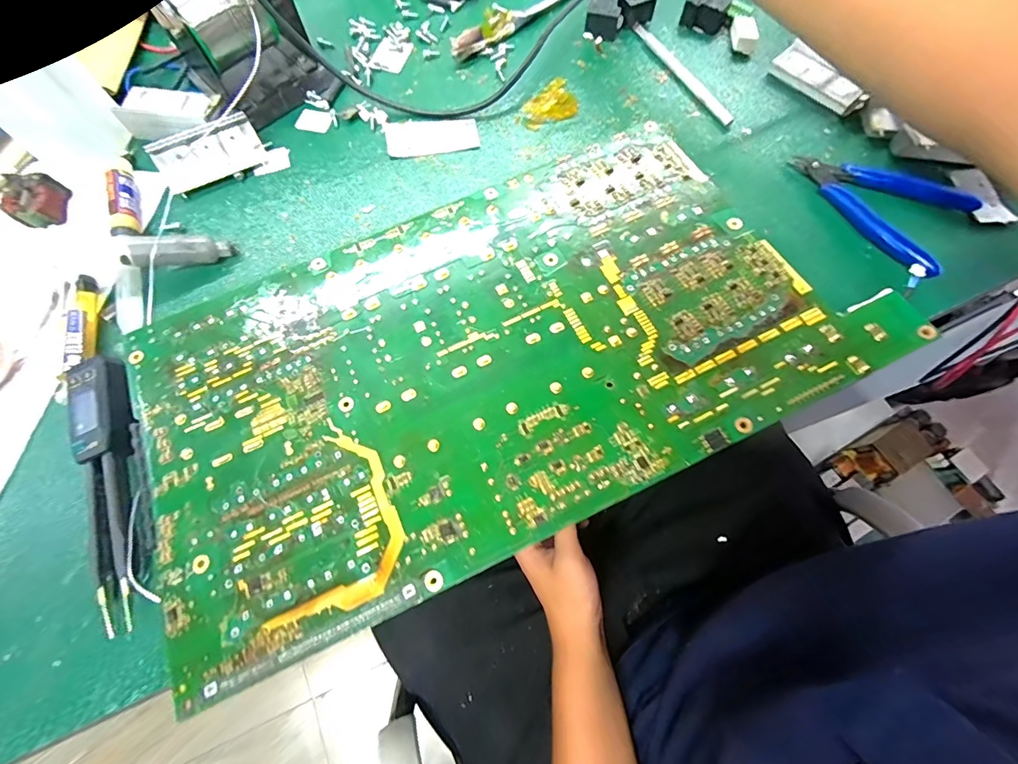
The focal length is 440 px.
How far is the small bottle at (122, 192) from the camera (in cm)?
30.8
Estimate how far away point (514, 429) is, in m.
0.227
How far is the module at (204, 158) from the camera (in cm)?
32.0
